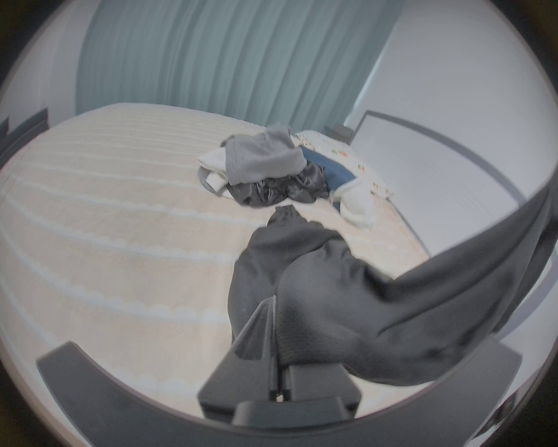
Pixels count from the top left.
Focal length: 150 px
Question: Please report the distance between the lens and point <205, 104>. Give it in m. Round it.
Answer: 1.07 m from the camera.

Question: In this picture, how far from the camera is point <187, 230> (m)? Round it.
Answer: Depth: 0.20 m.

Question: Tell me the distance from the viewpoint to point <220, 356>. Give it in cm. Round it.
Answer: About 12 cm from the camera.

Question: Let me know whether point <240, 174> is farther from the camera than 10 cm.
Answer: Yep

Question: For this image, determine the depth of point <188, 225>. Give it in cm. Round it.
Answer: Roughly 21 cm from the viewpoint.

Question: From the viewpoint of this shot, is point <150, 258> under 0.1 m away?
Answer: Nope

